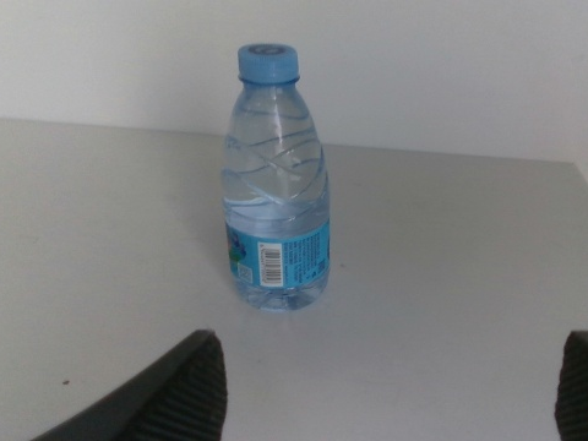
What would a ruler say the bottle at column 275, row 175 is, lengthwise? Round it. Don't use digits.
Seven inches.
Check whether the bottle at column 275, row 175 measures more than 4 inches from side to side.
No.
